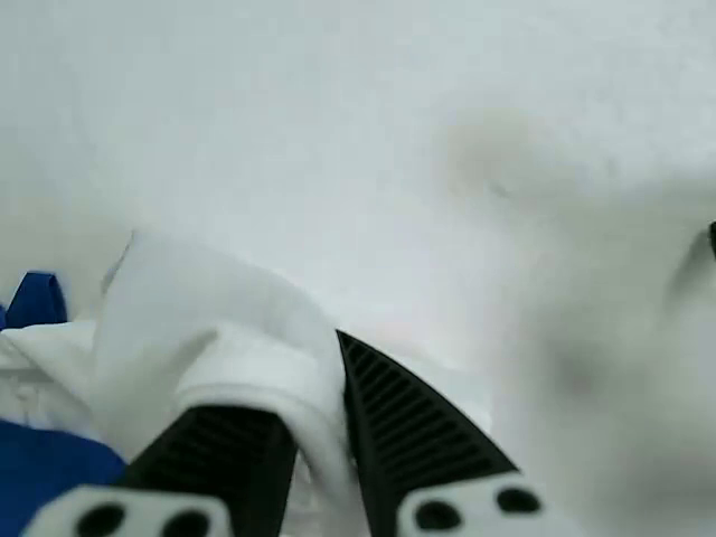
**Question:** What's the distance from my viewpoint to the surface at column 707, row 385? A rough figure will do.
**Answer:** 26 centimeters.

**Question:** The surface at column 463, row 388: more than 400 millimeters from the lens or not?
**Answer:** Nope.

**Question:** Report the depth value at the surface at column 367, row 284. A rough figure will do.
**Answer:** 28 centimeters.

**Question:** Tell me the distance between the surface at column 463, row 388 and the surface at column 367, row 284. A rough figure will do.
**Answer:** 8 centimeters.

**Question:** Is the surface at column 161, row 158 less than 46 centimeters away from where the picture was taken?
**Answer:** Yep.

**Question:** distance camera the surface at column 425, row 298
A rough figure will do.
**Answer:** 28 centimeters.

